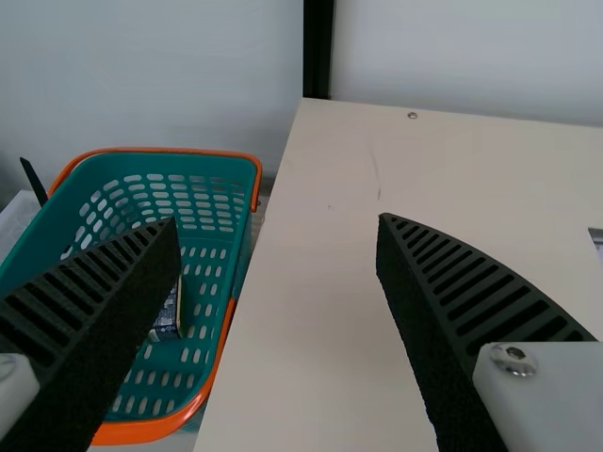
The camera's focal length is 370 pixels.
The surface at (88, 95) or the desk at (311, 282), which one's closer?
The desk at (311, 282)
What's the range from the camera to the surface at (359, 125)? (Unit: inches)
20.5 in
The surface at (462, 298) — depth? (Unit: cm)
8.8 cm
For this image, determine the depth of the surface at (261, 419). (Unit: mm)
285 mm
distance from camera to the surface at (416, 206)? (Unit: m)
0.425 m
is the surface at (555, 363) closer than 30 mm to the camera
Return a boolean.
False
